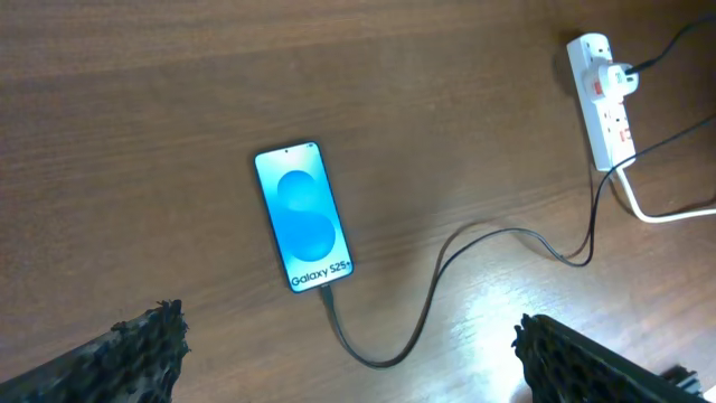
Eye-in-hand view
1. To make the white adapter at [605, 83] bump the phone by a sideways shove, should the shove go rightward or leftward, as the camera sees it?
leftward
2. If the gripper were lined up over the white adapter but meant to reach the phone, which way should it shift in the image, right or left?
left
